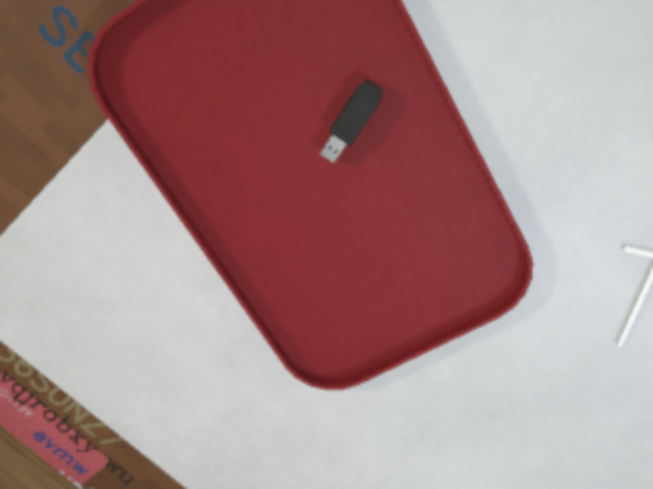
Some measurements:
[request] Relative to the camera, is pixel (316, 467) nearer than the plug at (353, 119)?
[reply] No
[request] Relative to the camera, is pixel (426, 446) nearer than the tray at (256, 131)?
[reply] No
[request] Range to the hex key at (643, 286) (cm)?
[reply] 37.5 cm
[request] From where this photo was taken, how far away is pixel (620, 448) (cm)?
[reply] 42.0 cm
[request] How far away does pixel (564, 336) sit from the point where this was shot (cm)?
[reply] 39.1 cm
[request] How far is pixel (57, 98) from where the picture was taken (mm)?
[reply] 348 mm
